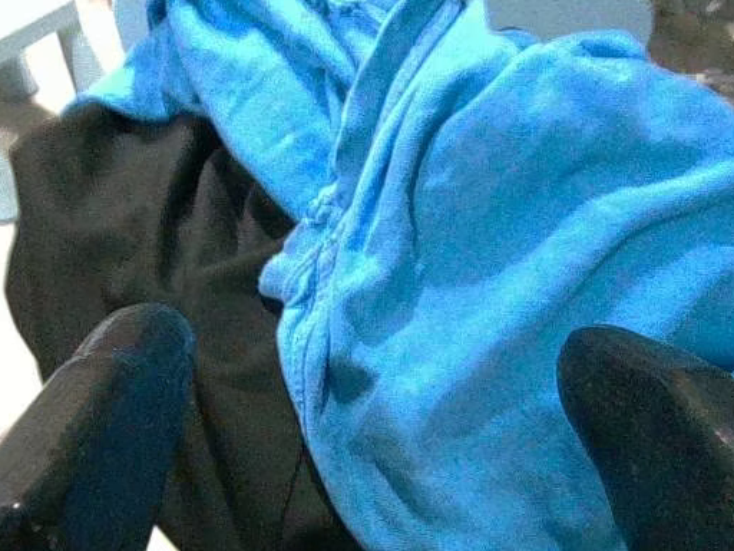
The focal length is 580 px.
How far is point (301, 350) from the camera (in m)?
0.18
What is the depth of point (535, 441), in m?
0.15
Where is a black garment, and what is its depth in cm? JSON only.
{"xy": [138, 213], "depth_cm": 23.6}
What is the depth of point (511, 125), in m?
0.15
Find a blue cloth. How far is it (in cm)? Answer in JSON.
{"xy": [495, 194], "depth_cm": 15.3}
